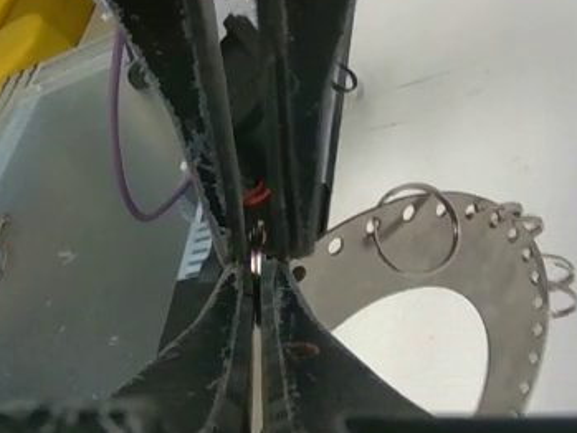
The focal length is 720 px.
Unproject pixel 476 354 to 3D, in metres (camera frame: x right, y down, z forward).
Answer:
(0.107, 0.078, 0.412)

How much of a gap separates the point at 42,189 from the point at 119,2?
28.46 inches

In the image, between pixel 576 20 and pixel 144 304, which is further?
pixel 144 304

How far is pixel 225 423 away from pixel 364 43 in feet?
1.97

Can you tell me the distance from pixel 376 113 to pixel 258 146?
1.508 feet

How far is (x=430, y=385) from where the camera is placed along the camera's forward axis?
1.366 feet

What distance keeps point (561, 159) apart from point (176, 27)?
15.66 inches

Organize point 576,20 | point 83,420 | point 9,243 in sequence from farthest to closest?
point 9,243 > point 576,20 > point 83,420

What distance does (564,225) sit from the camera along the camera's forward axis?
0.43 metres

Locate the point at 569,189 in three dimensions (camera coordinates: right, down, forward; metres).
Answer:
(0.174, -0.017, 0.447)

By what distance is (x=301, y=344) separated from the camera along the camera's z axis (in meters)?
0.10

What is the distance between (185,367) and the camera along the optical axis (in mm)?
90

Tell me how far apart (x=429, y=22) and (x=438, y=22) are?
0.01 metres

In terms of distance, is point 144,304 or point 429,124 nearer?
point 429,124

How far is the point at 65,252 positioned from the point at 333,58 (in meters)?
0.62

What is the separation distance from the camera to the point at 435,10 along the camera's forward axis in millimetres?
620

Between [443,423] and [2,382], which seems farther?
[2,382]

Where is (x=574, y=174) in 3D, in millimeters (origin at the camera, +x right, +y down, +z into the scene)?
(179, -27, 452)

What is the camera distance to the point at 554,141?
0.47 metres

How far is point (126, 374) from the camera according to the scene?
548 mm

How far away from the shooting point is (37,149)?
2.790 ft

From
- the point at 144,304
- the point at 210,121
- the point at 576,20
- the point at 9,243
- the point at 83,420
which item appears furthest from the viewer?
the point at 9,243

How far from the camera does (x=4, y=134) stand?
0.93 meters
